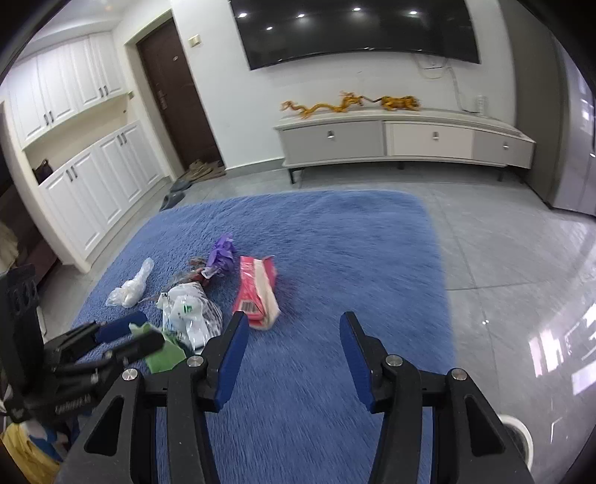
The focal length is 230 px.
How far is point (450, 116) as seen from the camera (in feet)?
3.110

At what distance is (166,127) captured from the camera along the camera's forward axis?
2105mm

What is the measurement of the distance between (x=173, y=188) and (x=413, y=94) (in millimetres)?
2211

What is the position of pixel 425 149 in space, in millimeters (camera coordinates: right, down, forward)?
(800, -671, 1105)

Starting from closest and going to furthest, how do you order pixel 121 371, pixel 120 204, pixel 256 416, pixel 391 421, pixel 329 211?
pixel 391 421 → pixel 121 371 → pixel 256 416 → pixel 329 211 → pixel 120 204

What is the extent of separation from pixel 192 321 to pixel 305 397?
0.380 feet

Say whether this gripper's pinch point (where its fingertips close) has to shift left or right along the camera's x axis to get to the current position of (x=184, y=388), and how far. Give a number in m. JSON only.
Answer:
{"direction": "left", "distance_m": 0.037}

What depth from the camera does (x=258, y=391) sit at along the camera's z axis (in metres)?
0.165

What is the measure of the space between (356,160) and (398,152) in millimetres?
274

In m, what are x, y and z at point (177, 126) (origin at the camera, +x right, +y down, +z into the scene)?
(-1.362, -1.567, 2.099)

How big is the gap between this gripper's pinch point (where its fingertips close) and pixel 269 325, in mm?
82

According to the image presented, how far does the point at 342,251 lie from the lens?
25.3 centimetres

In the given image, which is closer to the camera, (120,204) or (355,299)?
(355,299)

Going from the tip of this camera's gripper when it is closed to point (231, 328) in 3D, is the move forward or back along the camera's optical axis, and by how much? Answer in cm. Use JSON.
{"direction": "back", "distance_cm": 3.0}

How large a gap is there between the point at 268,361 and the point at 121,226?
244.8 cm

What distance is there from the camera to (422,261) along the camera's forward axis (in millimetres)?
216

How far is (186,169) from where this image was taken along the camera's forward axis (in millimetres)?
2502

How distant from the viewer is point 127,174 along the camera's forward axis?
183.7cm

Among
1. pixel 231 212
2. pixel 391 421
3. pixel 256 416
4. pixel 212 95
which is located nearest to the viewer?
pixel 391 421

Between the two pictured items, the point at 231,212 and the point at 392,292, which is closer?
the point at 392,292

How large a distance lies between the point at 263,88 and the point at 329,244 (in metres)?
1.546

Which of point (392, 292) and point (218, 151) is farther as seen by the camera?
point (218, 151)

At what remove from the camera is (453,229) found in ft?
2.849

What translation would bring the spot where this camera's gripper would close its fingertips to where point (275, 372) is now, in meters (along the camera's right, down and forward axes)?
(-0.016, 0.058, 0.045)

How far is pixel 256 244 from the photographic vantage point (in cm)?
29.8

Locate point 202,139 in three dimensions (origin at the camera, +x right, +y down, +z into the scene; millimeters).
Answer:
(-1046, -1372, 2197)

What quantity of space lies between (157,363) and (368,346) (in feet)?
0.618
